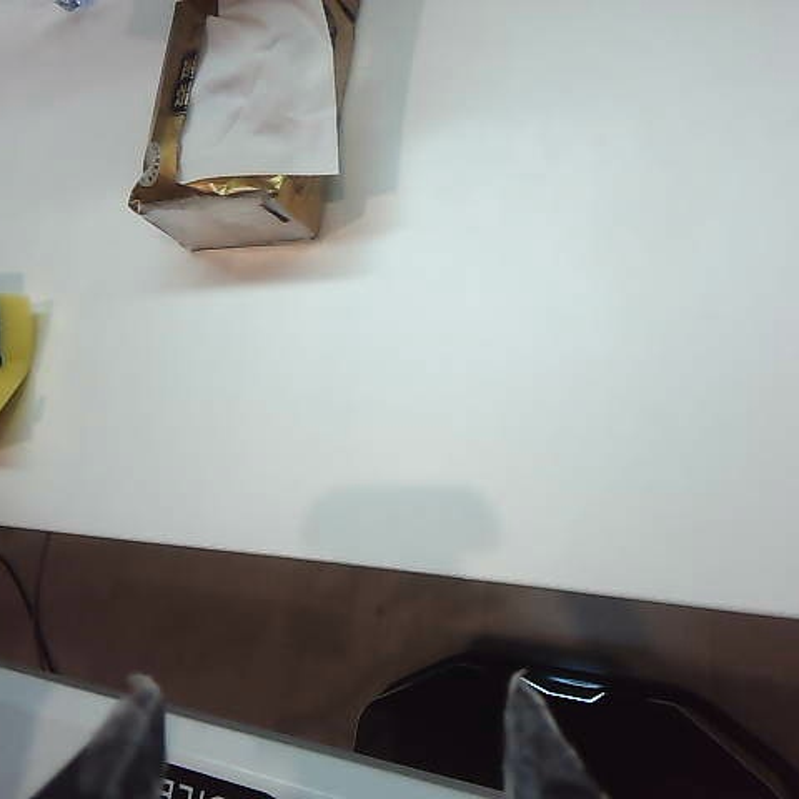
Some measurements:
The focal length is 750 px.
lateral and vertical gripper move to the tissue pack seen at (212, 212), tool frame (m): left: 0.106, down: 0.049
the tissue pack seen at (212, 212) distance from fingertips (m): 0.363
